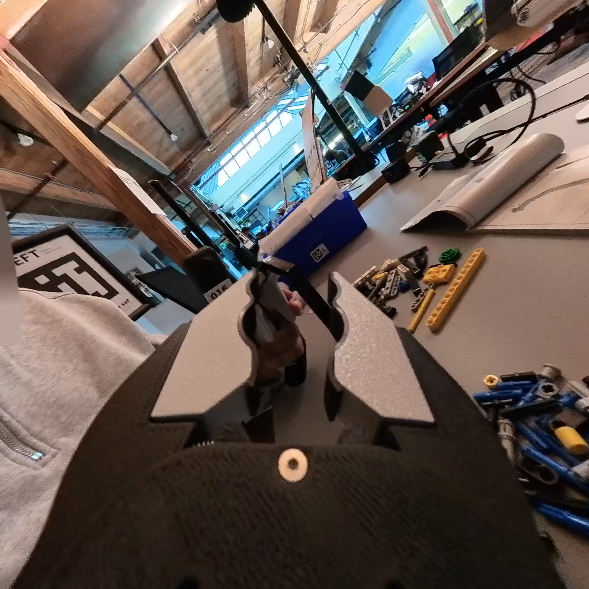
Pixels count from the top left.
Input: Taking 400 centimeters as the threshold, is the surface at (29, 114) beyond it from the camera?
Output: No.
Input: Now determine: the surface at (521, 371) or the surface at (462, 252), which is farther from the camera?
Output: The surface at (462, 252).
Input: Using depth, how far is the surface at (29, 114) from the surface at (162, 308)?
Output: About 302.7 centimeters.
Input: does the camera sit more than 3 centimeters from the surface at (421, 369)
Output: Yes.
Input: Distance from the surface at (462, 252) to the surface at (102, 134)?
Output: About 485.1 centimeters.
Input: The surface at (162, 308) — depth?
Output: About 423.4 centimeters.
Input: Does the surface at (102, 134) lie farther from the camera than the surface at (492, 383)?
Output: Yes.
